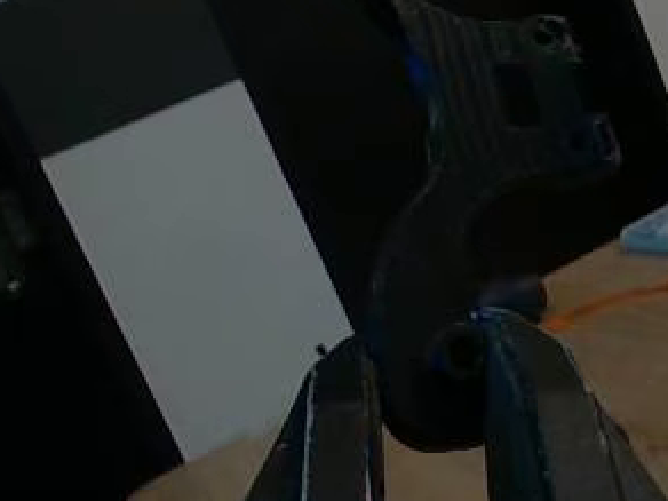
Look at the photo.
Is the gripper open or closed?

Partly closed, around a dark part

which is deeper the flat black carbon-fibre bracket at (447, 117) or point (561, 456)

flat black carbon-fibre bracket at (447, 117)

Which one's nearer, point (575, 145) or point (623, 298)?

point (575, 145)

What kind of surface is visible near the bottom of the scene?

It is a tan surface that looks like wood.

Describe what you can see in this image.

A dark, tilted view shows two gripper fingers at the bottom with a black, curved, bracket-like part between them. Behind it are a plain white rectangle and large black areas. On the right, an orange cord-like strip and part of a light blue object are visible on a tan surface.

